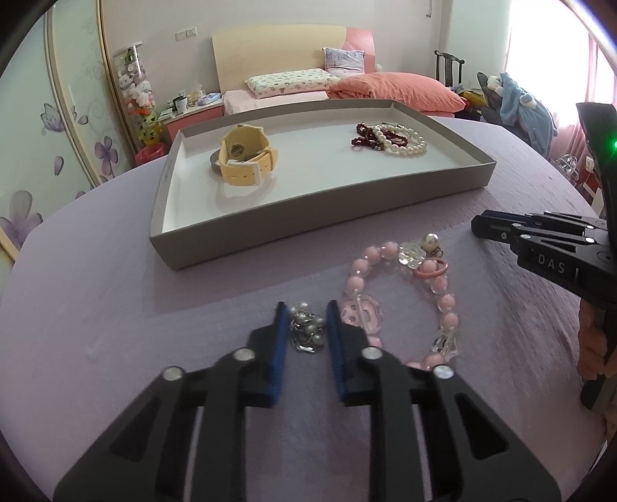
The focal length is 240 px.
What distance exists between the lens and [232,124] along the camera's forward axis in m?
0.27

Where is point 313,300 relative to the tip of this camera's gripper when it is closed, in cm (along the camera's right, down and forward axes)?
(0.4, -0.7, 0.4)

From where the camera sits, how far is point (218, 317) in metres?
0.13

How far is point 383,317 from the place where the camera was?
0.412 feet

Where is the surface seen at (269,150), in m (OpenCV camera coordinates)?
(-0.032, -0.086, 0.186)

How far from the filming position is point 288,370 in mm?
109

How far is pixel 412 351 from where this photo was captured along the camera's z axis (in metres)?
0.11

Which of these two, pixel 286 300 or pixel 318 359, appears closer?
pixel 318 359

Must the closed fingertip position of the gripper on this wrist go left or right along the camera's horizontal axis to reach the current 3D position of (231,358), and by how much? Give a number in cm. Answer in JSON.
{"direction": "left", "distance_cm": 2.6}

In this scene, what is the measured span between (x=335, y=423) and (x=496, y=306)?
0.13m

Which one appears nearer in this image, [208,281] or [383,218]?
[208,281]

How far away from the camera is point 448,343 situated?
109 millimetres

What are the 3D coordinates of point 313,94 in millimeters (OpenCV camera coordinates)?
(43, -1083, 1372)

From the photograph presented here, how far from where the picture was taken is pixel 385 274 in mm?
143

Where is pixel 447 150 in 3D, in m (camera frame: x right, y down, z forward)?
(0.180, -0.131, 0.247)

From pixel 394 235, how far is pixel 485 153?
0.566 ft

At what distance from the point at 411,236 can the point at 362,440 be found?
13.8 cm

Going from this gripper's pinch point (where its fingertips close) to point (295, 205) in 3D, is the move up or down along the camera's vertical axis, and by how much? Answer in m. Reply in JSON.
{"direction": "up", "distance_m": 0.063}

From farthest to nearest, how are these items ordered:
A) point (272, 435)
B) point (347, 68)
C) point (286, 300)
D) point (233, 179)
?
point (347, 68) → point (233, 179) → point (286, 300) → point (272, 435)

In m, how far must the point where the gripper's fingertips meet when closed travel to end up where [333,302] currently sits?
0.02

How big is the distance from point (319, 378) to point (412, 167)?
0.22m

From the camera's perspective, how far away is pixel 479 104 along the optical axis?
4.621 feet

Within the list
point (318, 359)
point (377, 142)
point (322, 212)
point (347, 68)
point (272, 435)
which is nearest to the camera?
point (272, 435)

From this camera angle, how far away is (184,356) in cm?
11.2

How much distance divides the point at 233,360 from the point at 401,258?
119mm

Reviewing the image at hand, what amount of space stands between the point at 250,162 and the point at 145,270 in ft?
0.39

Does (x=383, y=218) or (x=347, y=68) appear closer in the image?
(x=383, y=218)
